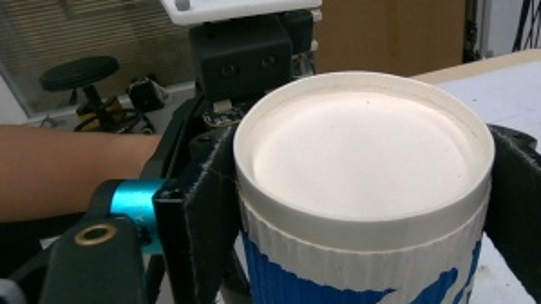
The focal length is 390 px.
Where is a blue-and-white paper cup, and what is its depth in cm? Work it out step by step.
Location: (366, 152)
Endpoints: (245, 232), (480, 232)
Apparent size = 480 - 245 = 235 px
Actual size ≈ 5.3 cm
Distance = focal length · actual size / apparent size = 390 · 5.3 / 235 = 8.8 cm
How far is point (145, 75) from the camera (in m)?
2.294
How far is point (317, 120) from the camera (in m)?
0.101
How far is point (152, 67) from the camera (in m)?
2.277
